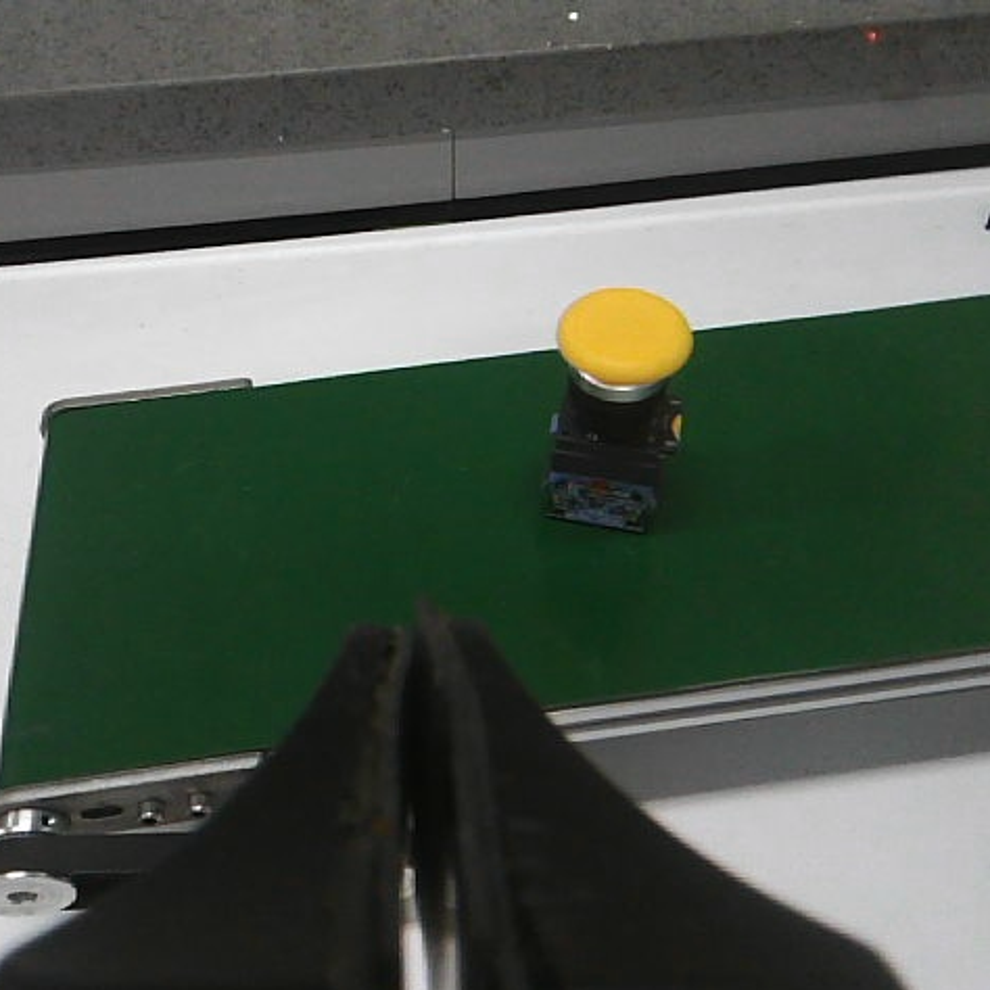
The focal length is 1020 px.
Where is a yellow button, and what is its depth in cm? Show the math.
Location: (621, 335)
Opposite edges: (558, 337), (692, 337)
Span in pixels = 692 − 558 = 134 px
Real span ≈ 3.7 cm
Depth = focal length × real span ÷ span in pixels = 1020 × 3.7 ÷ 134 = 28.2 cm
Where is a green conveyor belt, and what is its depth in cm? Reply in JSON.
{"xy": [871, 475], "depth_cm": 35.0}
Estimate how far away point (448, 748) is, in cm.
9.7
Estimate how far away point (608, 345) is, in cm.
28.3
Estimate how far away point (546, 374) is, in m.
0.39
